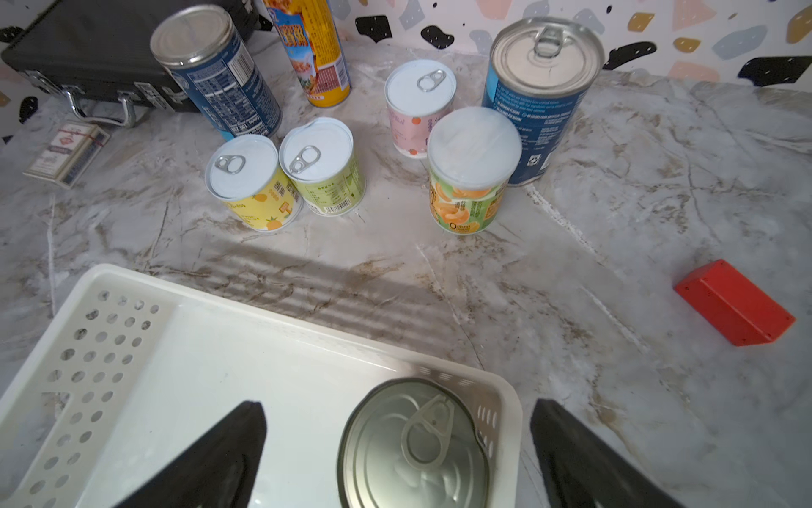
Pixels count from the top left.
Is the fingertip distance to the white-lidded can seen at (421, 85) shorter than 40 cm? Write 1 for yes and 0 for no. 1
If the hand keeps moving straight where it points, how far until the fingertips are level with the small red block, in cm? 11.8
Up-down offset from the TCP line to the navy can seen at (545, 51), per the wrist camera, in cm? up: 12.1
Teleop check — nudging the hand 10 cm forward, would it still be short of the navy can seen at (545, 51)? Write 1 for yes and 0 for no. 1
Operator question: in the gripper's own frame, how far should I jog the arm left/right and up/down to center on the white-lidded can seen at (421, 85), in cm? right: 2.0; up: 10.0
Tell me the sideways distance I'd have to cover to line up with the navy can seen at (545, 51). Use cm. right: 11.8
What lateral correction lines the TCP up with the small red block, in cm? right: 25.9
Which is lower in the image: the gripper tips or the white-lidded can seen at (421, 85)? the gripper tips
